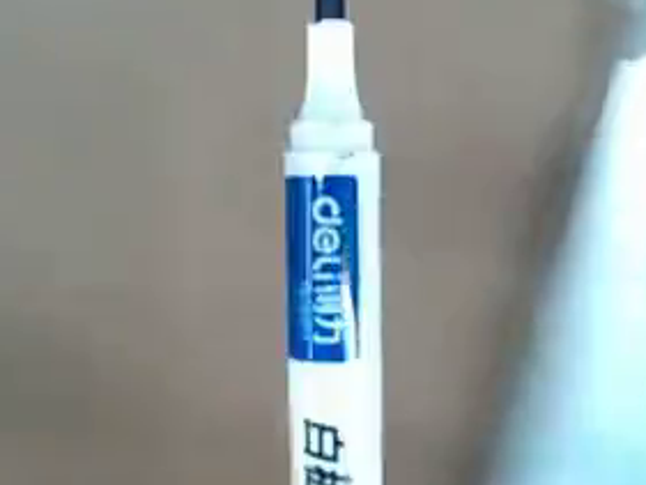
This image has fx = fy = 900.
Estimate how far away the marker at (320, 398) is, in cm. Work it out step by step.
Real span ≈ 1.4 cm
Endpoints: (288, 399), (380, 398)
Apparent span = √((380 − 288)² + (399 − 398)²) = 92 px
Distance = focal length × real span ÷ apparent span = 900 × 1.4 ÷ 92 = 13.7 cm
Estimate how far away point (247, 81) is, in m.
0.239
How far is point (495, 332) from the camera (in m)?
0.269
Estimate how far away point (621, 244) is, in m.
0.258
